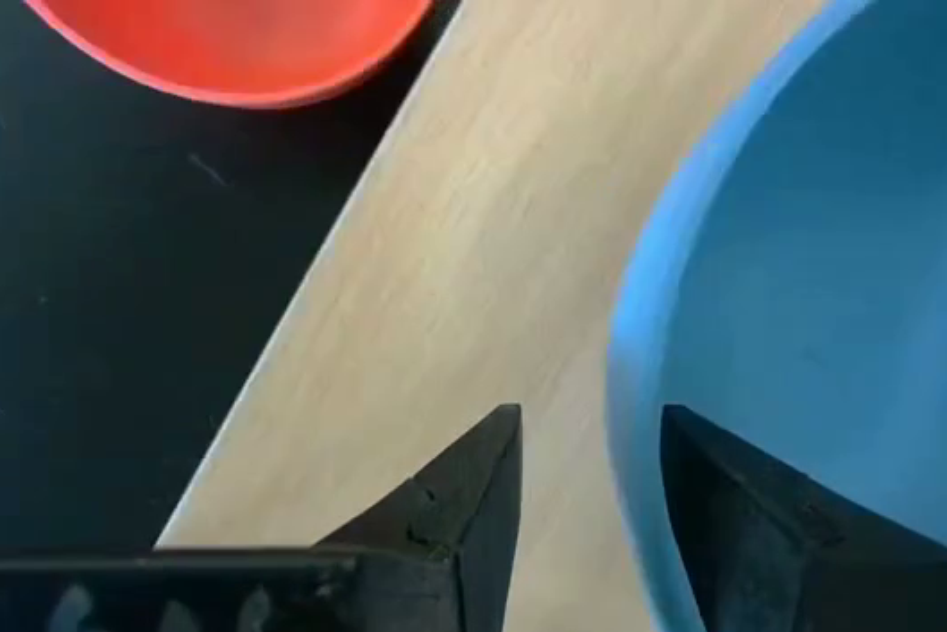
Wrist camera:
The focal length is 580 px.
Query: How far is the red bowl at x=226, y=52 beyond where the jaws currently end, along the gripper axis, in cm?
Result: About 16.5 cm.
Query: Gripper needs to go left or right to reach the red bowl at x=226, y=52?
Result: Left, judging by the image.
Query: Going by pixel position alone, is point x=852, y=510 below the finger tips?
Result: Yes.
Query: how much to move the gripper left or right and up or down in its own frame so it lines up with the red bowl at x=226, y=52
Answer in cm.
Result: Move the gripper 14.1 cm left and 8.2 cm up.
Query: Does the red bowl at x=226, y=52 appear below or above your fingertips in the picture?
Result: The red bowl at x=226, y=52 appears above the fingertips in the picture.
